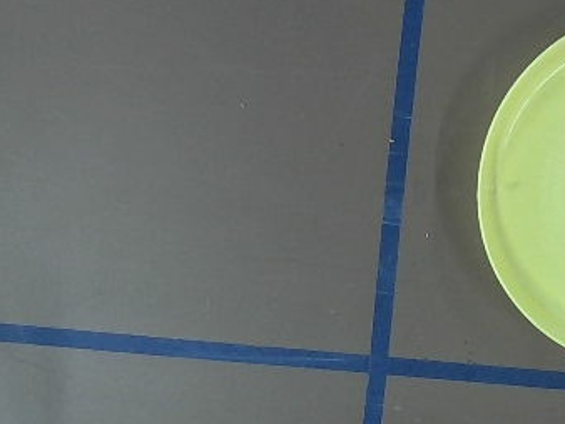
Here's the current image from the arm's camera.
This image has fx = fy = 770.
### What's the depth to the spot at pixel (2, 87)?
41.3 centimeters

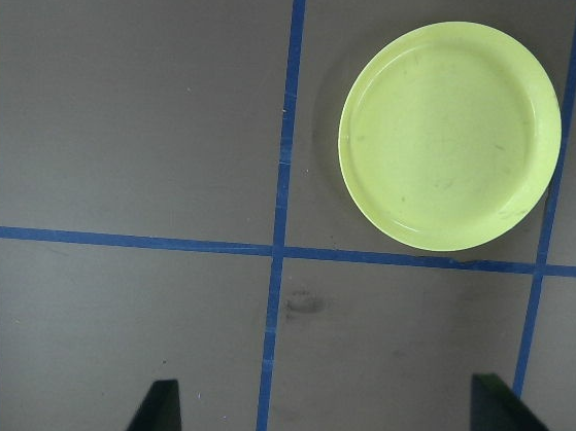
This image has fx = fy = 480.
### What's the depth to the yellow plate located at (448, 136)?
39.7 centimeters

